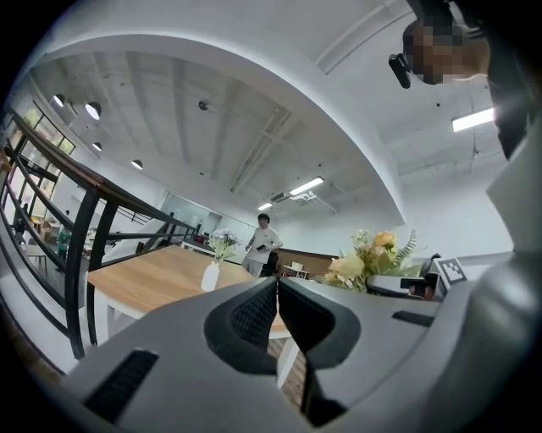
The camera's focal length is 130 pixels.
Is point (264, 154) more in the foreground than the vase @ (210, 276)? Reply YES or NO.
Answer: NO
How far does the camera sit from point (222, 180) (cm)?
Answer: 562.1 centimetres
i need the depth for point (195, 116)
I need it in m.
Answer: 2.508 metres
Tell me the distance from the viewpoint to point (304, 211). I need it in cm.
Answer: 519.3 centimetres
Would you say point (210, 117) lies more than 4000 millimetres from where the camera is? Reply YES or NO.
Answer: NO
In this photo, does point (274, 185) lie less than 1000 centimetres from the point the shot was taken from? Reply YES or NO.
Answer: YES
